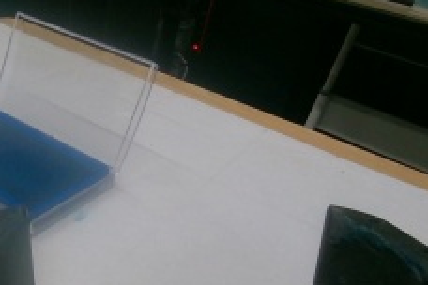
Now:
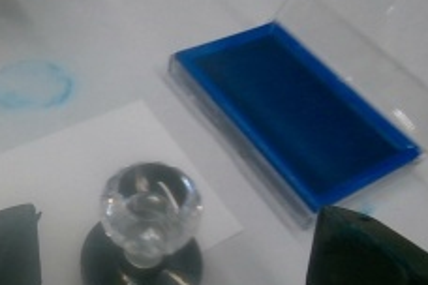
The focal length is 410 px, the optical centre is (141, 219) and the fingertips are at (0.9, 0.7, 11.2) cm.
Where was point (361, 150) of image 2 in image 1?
[67, 176]
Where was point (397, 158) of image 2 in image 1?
[95, 176]
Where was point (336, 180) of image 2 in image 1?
[48, 197]
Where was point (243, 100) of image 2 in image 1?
out of view
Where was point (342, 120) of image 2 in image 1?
[51, 161]
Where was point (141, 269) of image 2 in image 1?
out of view
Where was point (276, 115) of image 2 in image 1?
out of view
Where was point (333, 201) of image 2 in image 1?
[41, 212]
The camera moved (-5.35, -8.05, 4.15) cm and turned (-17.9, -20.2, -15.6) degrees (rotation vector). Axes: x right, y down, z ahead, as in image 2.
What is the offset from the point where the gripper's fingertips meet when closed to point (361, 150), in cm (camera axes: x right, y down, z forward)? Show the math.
Match in image 1: (67, 176)
Lens distortion: small
Corrected for the turn = (67, 176) rotated by (17.9, 20.2, 15.6) degrees = (247, 37)
Disparity in x = 247 - 361 = -114 px
Pixels from centre = 247 - 141 = 106 px
Depth = (focal length × move right - pixels from centre × move ahead) / disparity = (410 × (-5.35) - 106 × 4.15) / (-114) = (-2193.5 - 439.9) / (-114) = -2633.4 / (-114) = 23.1 cm
Right of the camera = (x - centre x) × depth / focal length = (361 - 141) × 23.1 / 410 = 12.4 cm
Down from the camera = (y - centre y) × depth / focal length = (150 - 219) × 23.1 / 410 = -3.9 cm
Offset = (right, down, depth) - fingertips = (12.4, -3.9, 23.1) - (0.9, 0.7, 11.2) = (11.5, -4.6, 11.9) cm
If I closed now, would that point be between the fingertips? no
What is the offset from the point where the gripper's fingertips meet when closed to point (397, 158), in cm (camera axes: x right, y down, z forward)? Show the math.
Match in image 1: (95, 176)
Lens distortion: small
Corrected for the turn = (95, 176) rotated by (17.9, 20.2, 15.6) degrees = (278, 43)
Disparity in x = 278 - 397 = -119 px
Pixels from centre = 278 - 141 = 137 px
Depth = (focal length × move right - pixels from centre × move ahead) / disparity = (410 × (-5.35) - 137 × 4.15) / (-119) = (-2193.5 - 568.55) / (-119) = -2762.05 / (-119) = 23.2 cm
Right of the camera = (x - centre x) × depth / focal length = (397 - 141) × 23.2 / 410 = 14.5 cm
Down from the camera = (y - centre y) × depth / focal length = (158 - 219) × 23.2 / 410 = -3.5 cm
Offset = (right, down, depth) - fingertips = (14.5, -3.5, 23.2) - (0.9, 0.7, 11.2) = (13.6, -4.2, 12.0) cm
If I closed now, would that point be between the fingertips? no
